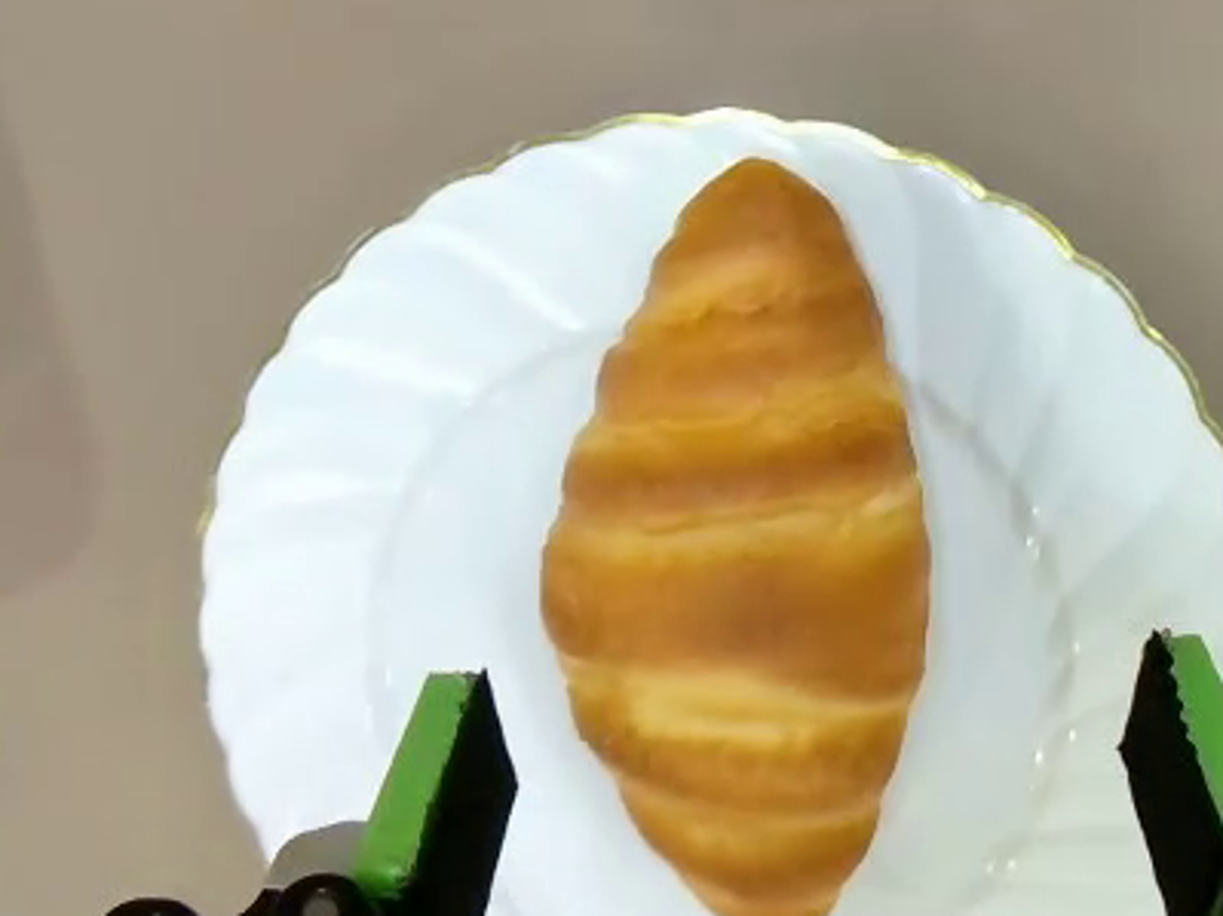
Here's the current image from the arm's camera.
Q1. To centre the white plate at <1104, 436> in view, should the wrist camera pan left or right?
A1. Right.

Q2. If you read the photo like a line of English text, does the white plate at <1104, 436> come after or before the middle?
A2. After.

